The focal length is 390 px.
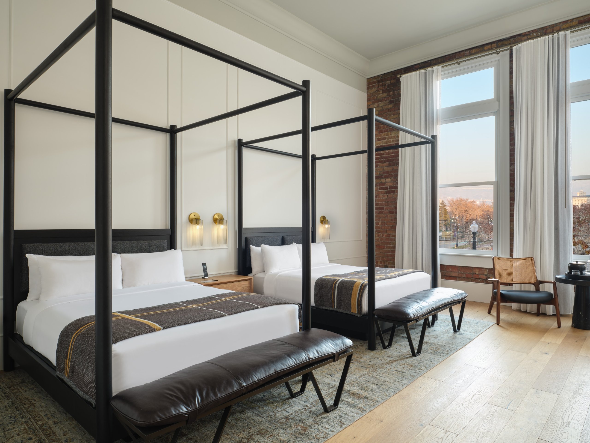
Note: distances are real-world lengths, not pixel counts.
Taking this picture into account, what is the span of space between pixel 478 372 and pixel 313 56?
16.2 ft

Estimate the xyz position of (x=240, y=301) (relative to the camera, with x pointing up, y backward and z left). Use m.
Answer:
(-0.60, -2.89, 0.41)

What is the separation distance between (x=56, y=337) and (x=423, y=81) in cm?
602

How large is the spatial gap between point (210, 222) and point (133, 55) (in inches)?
76.2

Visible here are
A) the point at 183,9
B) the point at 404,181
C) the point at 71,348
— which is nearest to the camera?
the point at 71,348

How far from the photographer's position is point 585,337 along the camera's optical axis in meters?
4.02

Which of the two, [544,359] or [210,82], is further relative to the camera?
[210,82]

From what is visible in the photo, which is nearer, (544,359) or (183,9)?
(544,359)

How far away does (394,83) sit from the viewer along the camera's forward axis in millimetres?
6738

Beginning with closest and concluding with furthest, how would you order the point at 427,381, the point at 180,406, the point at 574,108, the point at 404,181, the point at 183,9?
the point at 180,406
the point at 427,381
the point at 183,9
the point at 574,108
the point at 404,181

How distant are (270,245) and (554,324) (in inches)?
140

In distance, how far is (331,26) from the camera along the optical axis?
577 cm

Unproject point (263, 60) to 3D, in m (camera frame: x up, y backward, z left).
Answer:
(2.18, -5.21, 0.43)

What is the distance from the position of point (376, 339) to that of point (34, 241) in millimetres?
3260

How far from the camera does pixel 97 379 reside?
1.81m

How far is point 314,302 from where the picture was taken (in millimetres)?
4098

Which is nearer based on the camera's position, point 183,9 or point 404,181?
point 183,9

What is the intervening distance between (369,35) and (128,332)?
5.71 metres

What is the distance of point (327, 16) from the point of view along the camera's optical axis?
18.0ft

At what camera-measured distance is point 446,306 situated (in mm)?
3857

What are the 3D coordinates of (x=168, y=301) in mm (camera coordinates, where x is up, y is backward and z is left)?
(-607, -2936, 965)

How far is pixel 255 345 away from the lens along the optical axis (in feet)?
7.50

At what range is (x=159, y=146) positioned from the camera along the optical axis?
4.16m
